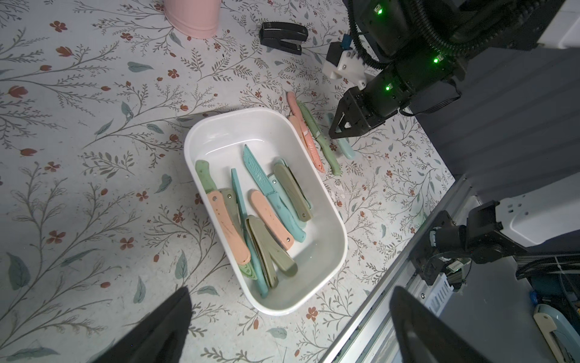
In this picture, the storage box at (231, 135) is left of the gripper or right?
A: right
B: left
B

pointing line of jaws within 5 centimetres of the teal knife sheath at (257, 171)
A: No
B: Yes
A

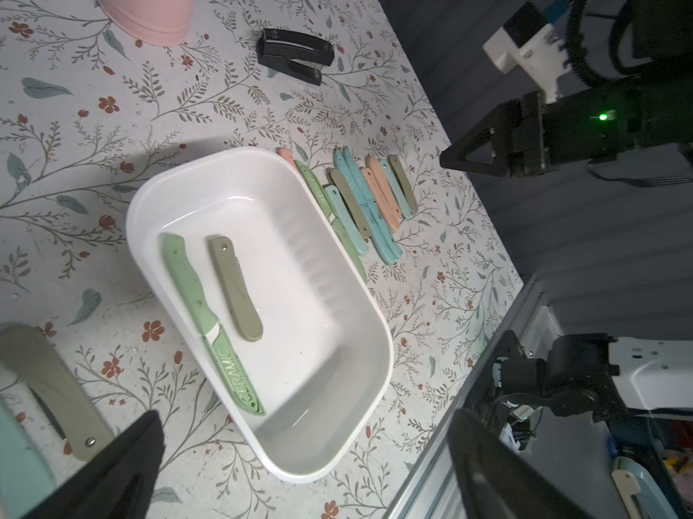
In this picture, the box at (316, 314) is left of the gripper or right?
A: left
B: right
B

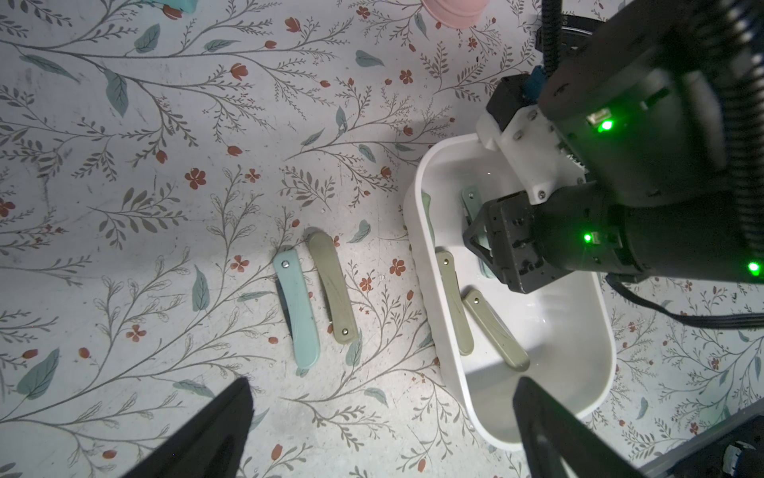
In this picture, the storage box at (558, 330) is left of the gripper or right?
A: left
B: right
B

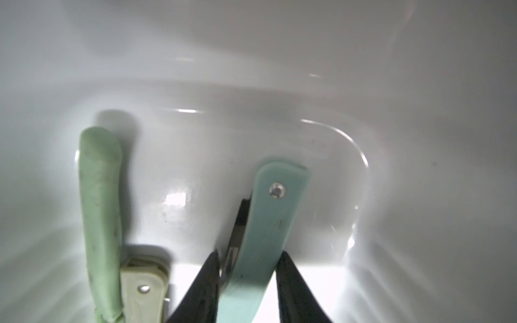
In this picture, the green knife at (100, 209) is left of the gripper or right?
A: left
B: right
A

